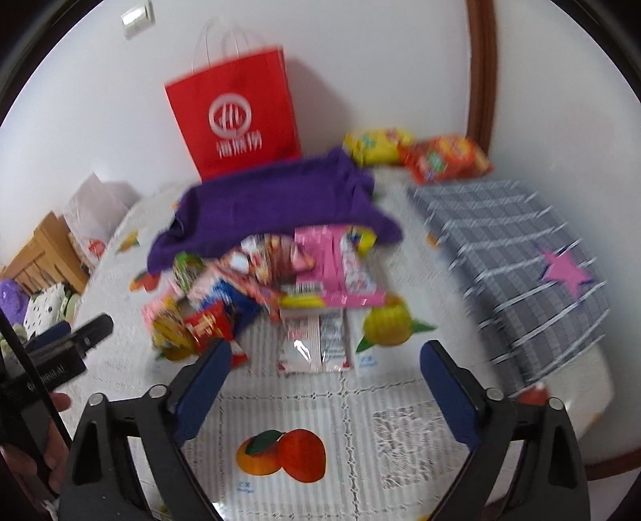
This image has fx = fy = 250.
What's the range from the camera to the surface at (443, 357), in cm?
9.1 cm
Say the depth of the surface at (359, 69). Answer in cm.
41.1 cm
How much distance separates the camera from the surface at (392, 171), in cm?
45.4 cm
The surface at (252, 304) — depth, in cm?
27.1 cm
Distance, the surface at (252, 304) to the surface at (443, 357), in cm?
22.3 cm
Depth check: which is nearer the camera, the surface at (393, 450) or the surface at (492, 151)?
The surface at (393, 450)
Quick one: depth of the surface at (125, 198), in cm?
55.2 cm
